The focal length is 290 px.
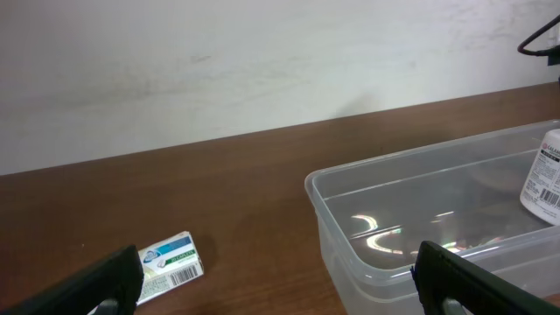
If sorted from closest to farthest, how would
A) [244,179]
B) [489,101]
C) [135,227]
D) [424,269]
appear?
[424,269] → [135,227] → [244,179] → [489,101]

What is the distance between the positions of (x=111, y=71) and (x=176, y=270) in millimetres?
416

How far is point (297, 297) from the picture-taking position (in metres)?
0.273

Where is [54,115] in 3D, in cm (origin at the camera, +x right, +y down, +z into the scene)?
(-43.1, -8.3, 53.5)

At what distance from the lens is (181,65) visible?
536 millimetres

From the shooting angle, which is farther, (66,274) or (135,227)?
(135,227)

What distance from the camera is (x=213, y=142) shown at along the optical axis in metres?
0.606

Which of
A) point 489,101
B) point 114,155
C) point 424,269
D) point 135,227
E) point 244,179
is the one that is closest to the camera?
point 424,269

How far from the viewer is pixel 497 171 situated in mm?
331

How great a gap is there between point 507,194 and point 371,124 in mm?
289

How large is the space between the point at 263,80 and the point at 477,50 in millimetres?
487

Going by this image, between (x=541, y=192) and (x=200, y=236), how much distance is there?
1.317 ft

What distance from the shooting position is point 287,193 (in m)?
0.420

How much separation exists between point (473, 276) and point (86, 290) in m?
0.095

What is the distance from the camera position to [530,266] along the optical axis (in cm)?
21.4

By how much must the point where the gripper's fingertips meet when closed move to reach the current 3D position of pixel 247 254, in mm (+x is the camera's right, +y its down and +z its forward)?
(-38, 77, 232)

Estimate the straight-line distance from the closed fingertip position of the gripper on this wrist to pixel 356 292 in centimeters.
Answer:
15.2

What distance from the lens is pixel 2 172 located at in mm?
567

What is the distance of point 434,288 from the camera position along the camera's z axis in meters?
0.084

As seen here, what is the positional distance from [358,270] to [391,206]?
0.146m

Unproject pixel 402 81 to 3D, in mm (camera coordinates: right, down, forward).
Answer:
(271, -172, 634)

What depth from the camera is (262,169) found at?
1.599ft

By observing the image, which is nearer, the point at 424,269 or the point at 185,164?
the point at 424,269

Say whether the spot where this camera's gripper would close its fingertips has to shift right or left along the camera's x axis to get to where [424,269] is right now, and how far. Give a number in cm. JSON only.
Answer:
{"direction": "right", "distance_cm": 4.7}

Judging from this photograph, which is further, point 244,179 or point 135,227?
point 244,179

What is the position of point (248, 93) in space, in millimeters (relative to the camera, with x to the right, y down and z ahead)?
(-66, -134, 583)

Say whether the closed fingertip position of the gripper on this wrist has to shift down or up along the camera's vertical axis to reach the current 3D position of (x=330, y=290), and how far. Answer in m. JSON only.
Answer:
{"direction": "down", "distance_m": 0.095}
